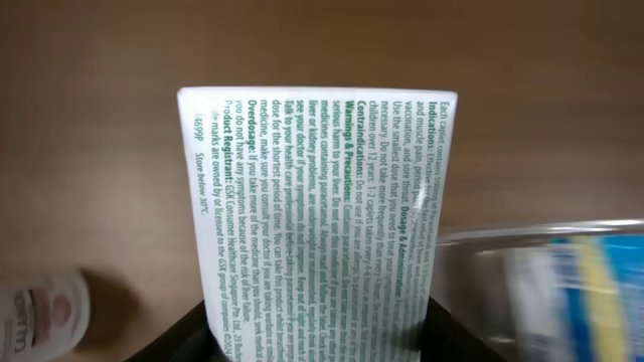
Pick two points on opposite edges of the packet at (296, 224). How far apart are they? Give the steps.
Actual size: about 4.7 cm
Edges: (195, 224), (437, 224)
Size in the image = 437 - 195 = 242 px
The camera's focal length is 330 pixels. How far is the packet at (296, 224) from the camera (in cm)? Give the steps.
Distance from the camera = focal length * actual size / size in the image = 330 * 4.7 / 242 = 6.4 cm
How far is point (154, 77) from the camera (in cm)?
29.5
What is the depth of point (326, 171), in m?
0.060
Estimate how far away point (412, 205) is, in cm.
6.4
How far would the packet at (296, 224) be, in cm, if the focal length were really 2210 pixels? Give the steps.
Distance from the camera = focal length * actual size / size in the image = 2210 * 4.7 / 242 = 42.9 cm
